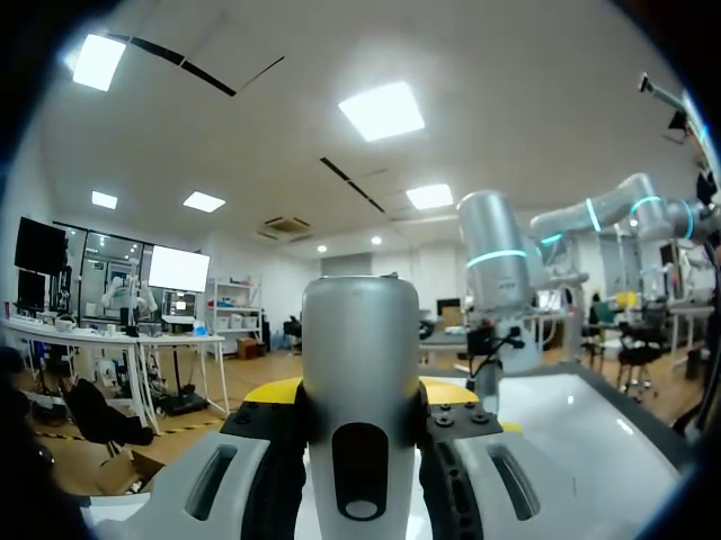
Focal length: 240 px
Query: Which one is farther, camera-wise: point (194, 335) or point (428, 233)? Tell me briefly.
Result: Farther: point (428, 233)
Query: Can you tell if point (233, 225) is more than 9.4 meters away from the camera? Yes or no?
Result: No
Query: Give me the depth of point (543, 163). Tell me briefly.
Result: Maybe 2.1 meters.
